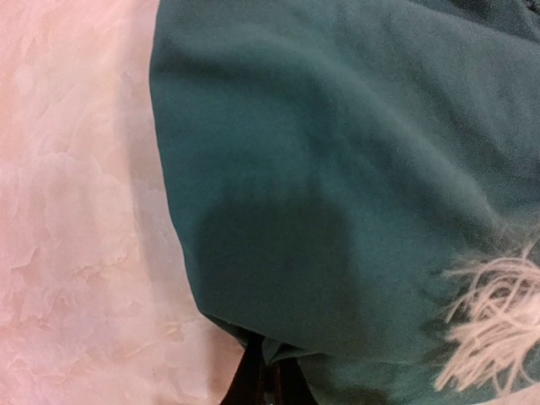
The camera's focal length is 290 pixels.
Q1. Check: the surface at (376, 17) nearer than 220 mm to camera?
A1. yes

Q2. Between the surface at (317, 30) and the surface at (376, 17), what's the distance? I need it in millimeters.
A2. 30

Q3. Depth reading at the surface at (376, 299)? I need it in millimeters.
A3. 100

